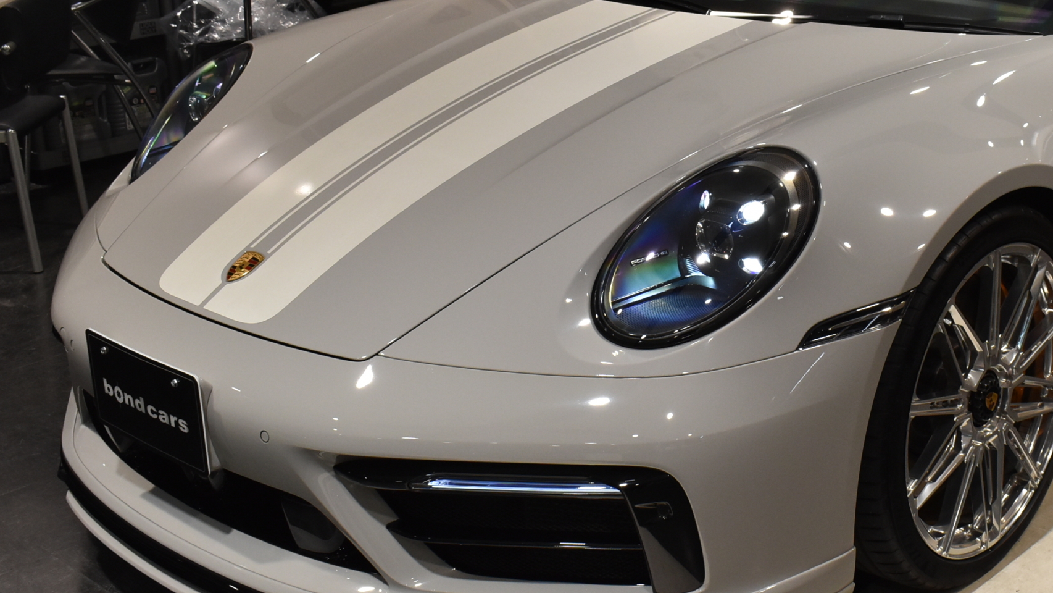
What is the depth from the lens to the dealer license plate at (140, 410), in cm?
228.0
